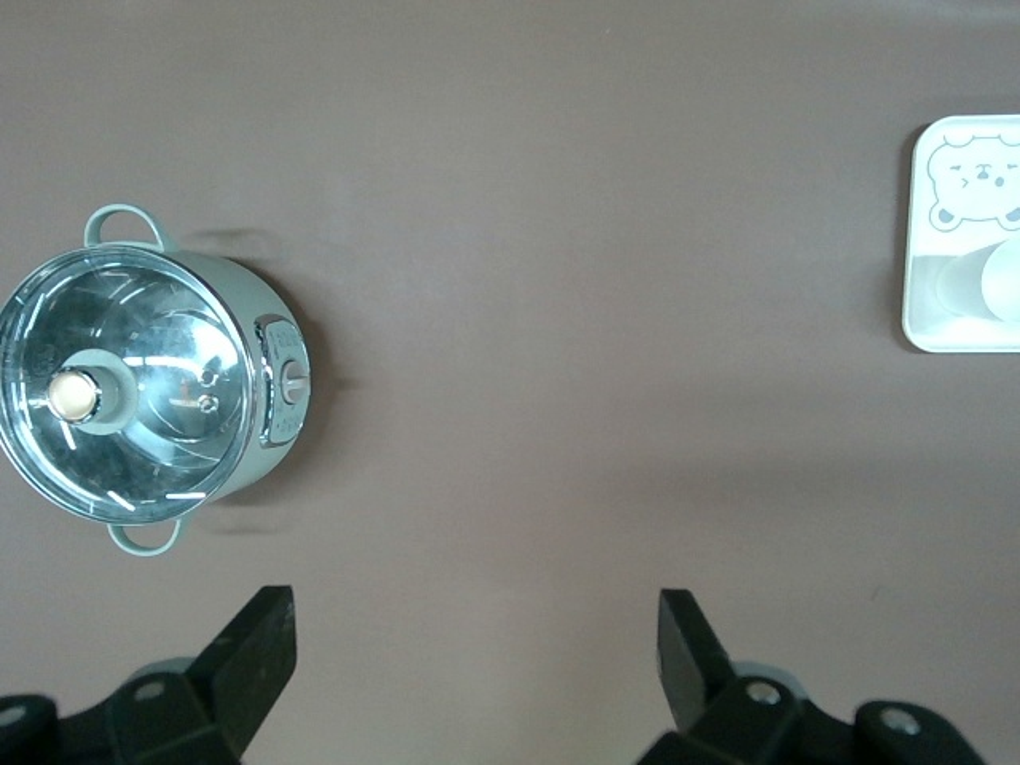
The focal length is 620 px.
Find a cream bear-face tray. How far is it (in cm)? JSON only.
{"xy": [961, 287], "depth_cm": 56.2}
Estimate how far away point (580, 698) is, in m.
0.67
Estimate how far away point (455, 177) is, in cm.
61.9
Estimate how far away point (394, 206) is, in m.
0.63
